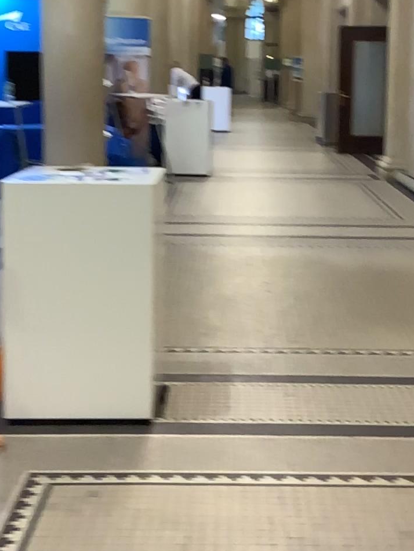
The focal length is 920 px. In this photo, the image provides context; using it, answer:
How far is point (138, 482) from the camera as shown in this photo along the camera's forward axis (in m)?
3.35

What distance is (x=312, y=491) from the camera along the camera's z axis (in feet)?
10.8

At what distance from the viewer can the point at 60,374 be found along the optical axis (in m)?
3.84

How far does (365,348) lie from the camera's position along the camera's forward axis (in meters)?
4.80

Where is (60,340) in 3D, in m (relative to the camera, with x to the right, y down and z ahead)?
(-0.59, 0.25, 3.81)

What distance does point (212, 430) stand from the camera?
381cm

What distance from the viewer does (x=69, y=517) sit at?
3099 mm

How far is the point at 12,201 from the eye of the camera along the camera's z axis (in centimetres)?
370

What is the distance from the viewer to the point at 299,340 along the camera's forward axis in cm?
491

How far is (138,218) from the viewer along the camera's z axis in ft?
12.2
